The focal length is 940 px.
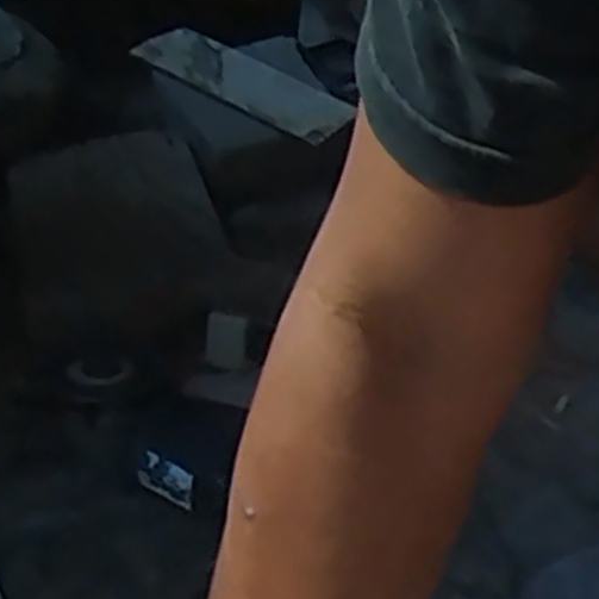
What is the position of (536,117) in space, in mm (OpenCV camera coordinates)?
(67, -52, 260)

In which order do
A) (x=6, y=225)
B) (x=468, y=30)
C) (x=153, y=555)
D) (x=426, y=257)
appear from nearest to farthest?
1. (x=468, y=30)
2. (x=426, y=257)
3. (x=153, y=555)
4. (x=6, y=225)

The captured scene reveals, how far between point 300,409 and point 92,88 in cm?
116.6

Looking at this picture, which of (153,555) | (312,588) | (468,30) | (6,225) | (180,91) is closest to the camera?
(468,30)

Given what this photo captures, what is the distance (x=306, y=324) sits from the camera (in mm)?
335

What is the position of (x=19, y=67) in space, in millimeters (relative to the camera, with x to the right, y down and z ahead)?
(-357, -300, 1254)

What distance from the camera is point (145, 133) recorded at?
3.773 feet

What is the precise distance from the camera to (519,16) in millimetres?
247

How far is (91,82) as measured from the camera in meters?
1.41

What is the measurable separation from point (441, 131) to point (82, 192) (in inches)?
31.37

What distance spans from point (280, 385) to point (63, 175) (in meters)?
0.78

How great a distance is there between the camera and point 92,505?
82.3cm

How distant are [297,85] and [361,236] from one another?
89.1 centimetres

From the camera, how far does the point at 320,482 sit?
336 mm

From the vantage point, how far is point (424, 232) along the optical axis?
290mm

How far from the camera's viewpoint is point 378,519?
1.118 ft

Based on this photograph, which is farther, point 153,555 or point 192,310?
point 192,310

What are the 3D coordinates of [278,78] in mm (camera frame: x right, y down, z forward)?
(-26, -278, 1182)

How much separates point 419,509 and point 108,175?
0.79 meters

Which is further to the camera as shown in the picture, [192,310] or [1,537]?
[192,310]

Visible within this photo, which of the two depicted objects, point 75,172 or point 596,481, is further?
point 75,172

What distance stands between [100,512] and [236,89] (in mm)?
569

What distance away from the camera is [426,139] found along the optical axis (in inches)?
10.87
